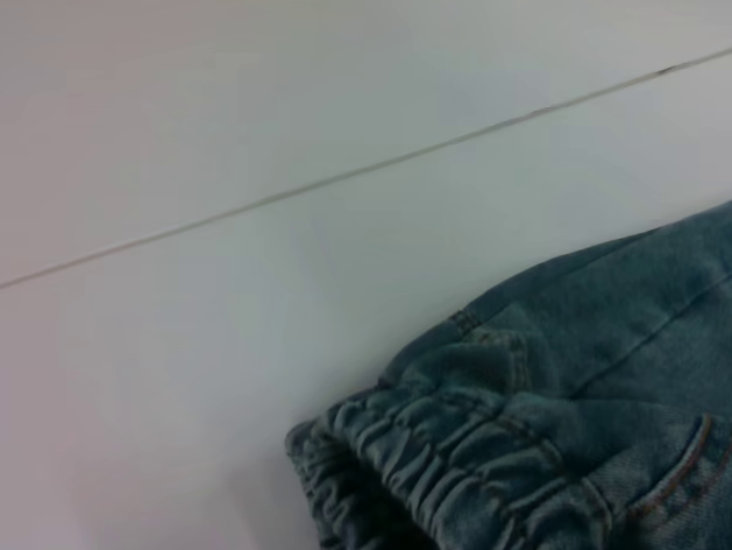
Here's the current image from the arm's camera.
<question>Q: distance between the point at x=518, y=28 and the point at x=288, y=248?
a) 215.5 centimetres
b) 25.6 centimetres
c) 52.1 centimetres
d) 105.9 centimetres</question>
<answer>b</answer>
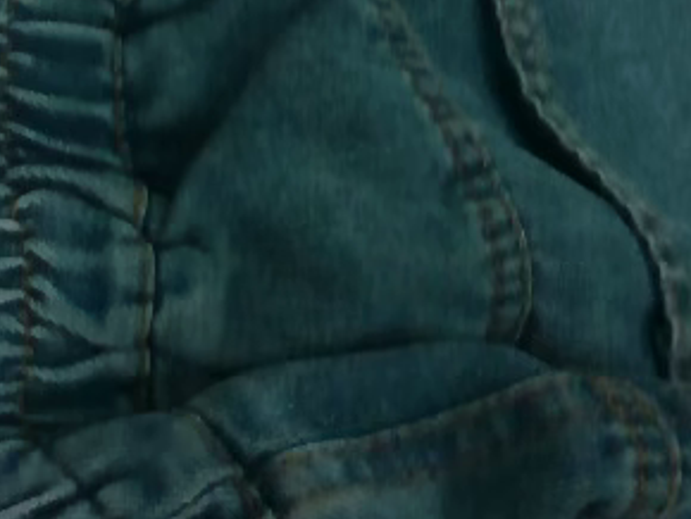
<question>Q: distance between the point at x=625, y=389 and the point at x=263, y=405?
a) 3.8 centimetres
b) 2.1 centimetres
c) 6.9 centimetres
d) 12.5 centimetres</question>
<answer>c</answer>
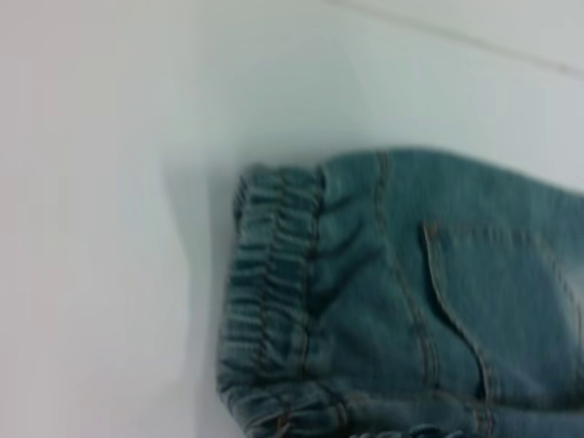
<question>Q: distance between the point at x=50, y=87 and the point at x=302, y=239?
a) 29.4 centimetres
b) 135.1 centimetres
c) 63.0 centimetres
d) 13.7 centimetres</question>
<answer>d</answer>
